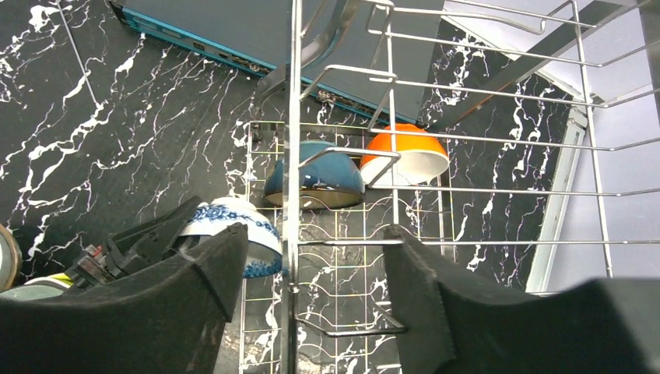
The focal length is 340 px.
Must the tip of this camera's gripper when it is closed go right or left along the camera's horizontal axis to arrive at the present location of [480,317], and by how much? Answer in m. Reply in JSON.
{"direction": "right", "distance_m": 0.033}

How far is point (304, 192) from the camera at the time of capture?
37.5 cm

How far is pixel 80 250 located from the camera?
42.4 centimetres

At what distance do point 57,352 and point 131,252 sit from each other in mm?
185

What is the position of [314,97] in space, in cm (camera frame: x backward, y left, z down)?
(-53.5, 2.6, -14.7)

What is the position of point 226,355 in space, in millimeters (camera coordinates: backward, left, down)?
(-445, 138, 219)

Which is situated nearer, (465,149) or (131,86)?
(131,86)

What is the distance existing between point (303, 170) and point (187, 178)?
0.663 feet

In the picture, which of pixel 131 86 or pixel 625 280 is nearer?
pixel 625 280

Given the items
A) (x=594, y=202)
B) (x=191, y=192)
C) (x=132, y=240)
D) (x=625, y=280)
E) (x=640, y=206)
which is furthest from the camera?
(x=594, y=202)

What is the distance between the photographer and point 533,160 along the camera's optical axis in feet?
2.026

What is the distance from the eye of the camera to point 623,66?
0.617 meters

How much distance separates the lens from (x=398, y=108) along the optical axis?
521 mm

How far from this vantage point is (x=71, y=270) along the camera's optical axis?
0.200 meters

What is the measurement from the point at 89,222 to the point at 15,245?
79mm

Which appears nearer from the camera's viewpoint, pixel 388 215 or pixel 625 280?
pixel 625 280

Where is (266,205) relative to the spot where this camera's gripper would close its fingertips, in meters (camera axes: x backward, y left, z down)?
(-0.340, 0.085, 0.004)

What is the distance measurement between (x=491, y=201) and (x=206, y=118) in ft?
1.587

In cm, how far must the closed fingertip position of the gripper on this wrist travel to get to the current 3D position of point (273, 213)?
34.8

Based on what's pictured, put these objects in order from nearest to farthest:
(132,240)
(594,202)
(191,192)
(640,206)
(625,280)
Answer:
(625,280) < (132,240) < (191,192) < (640,206) < (594,202)

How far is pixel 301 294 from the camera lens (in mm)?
481

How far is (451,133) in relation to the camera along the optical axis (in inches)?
23.09

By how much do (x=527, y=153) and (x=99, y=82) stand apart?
70.5 centimetres

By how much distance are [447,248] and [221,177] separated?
0.367 m

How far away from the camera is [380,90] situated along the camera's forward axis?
519 millimetres

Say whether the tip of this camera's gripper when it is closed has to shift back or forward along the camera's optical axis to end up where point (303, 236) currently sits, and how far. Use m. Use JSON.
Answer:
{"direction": "forward", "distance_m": 0.345}

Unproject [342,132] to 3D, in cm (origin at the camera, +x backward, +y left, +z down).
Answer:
(-53.7, -1.8, -9.1)
